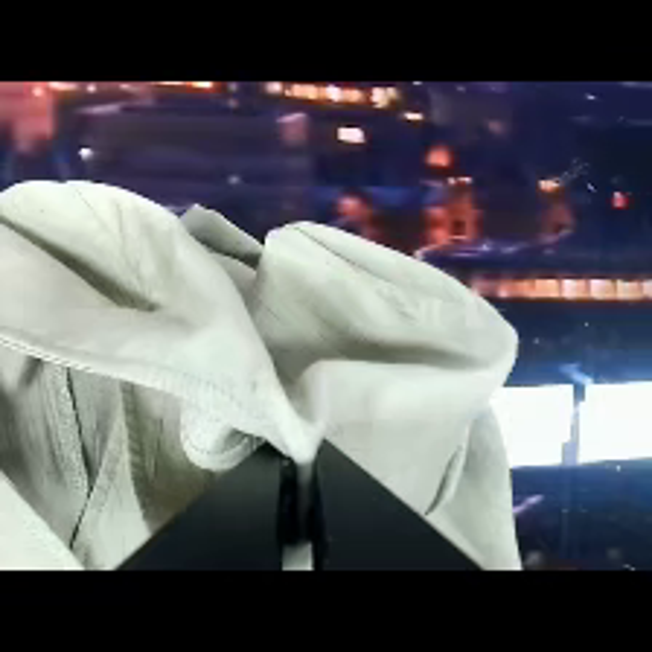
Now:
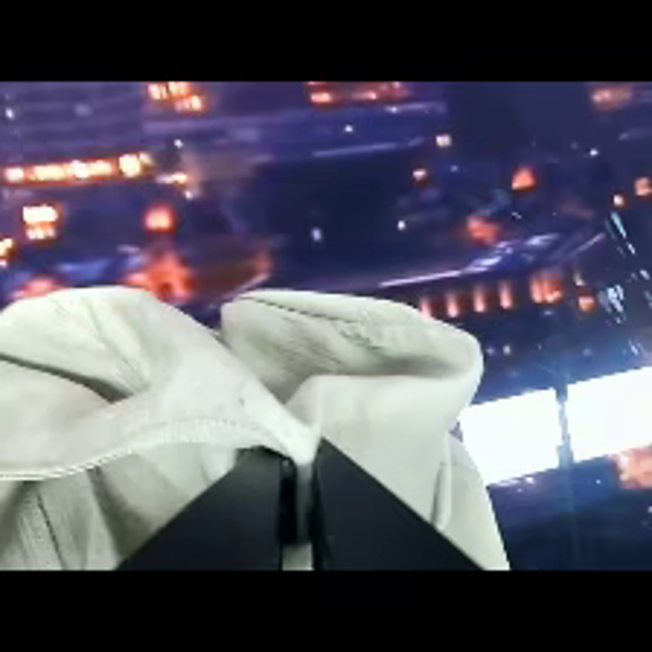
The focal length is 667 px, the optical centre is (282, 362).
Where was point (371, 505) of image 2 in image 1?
on the gripper
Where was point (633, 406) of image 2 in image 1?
out of view
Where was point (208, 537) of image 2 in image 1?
on the gripper
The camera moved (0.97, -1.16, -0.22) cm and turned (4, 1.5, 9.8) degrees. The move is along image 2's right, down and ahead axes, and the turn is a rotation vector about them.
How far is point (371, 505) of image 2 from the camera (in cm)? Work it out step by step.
Match in image 1: it moves with the camera, so can't triangulate
Estimated depth ≈ 14.6 cm
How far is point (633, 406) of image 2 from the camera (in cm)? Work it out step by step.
Match in image 1: out of view, so can't triangulate
Estimated depth ≈ 39.7 cm
